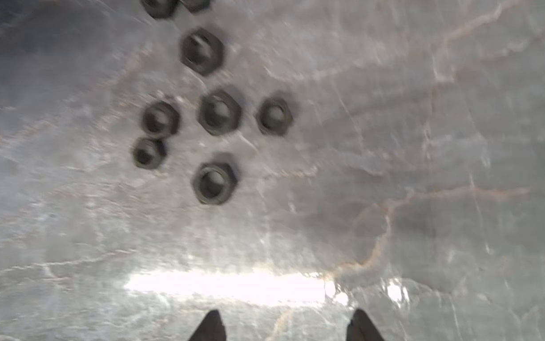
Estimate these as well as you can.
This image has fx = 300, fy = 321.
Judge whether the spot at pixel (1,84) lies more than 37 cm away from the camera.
No.
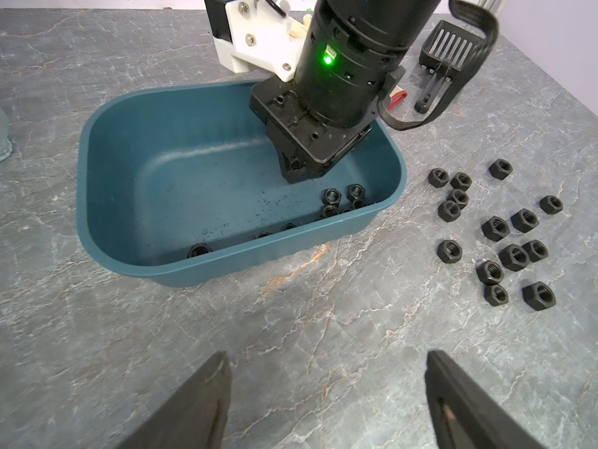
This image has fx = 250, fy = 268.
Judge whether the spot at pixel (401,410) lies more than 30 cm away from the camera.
No.
